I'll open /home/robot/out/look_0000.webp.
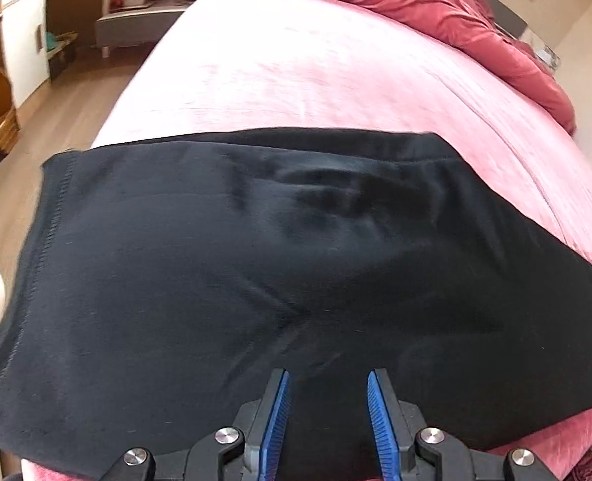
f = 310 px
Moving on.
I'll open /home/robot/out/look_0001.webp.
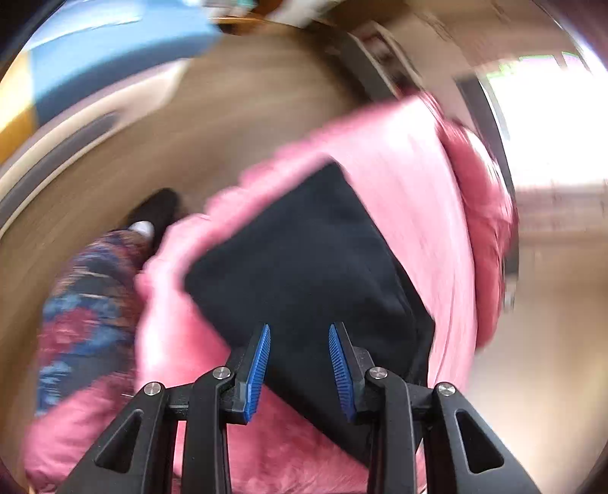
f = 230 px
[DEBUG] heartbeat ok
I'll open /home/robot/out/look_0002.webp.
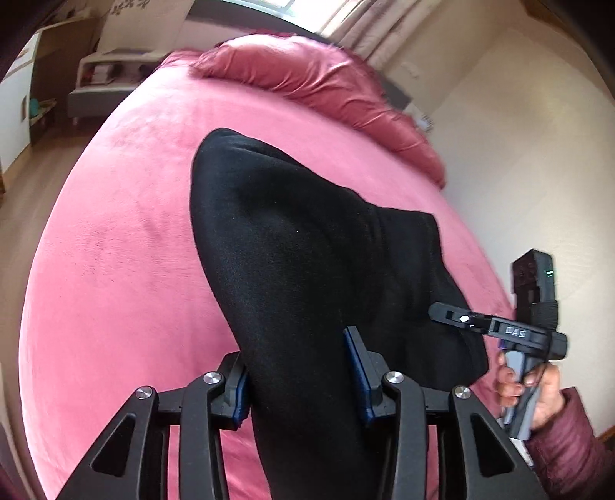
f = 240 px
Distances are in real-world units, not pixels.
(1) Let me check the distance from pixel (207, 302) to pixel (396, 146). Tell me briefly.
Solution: That's roughly 1175mm.
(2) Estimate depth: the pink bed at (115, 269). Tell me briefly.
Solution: It's 167mm away.
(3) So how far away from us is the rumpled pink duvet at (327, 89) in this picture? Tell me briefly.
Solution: Depth: 748mm.
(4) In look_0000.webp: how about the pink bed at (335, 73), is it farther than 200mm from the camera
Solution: Yes
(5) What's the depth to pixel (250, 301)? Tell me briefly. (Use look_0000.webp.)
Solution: It's 155mm away.
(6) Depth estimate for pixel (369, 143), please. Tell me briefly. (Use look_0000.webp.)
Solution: 254mm from the camera.
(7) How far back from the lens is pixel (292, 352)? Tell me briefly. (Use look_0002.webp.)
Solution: It's about 95mm away.
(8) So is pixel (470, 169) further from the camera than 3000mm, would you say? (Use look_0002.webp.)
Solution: No
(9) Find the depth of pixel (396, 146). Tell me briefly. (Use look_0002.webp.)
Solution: Approximately 1014mm.
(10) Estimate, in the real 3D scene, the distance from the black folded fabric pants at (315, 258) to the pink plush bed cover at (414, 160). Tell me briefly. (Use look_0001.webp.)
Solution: Around 441mm, point to point.
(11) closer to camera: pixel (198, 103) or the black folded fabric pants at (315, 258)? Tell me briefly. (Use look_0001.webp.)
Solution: The black folded fabric pants at (315, 258) are in front.
